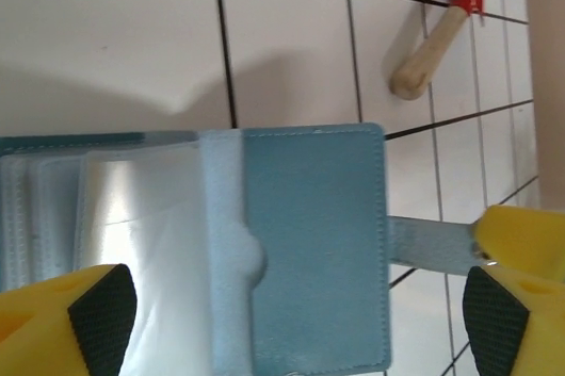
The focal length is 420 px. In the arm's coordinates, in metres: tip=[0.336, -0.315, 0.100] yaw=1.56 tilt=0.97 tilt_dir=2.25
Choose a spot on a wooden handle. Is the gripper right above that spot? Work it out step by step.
Wooden handle: pixel (413, 78)
Spot straight below the gripper: (117, 240)
Gap right in the picture ≈ 0.183 m
Gap up in the picture ≈ 0.085 m
Picture right, in the arm's axes = (cos(yaw), sin(yaw)) = (cos(1.56), sin(1.56)) = (0.011, 1.000)
Picture up, in the arm's axes = (-sin(yaw), cos(yaw)) = (-1.000, 0.011)
Move = gap right × picture right + gap up × picture up = 0.183 × (0.011, 1.000) + 0.085 × (-1.000, 0.011) = (-0.083, 0.184) m
Goal = tip + move = (0.336, -0.315) + (-0.083, 0.184) = (0.253, -0.131) m
Length of the move = √((-0.083)² + 0.184²) = 0.202 m
Lined up (within 0.02 m)? 0.202 ≥ 0.02, so no
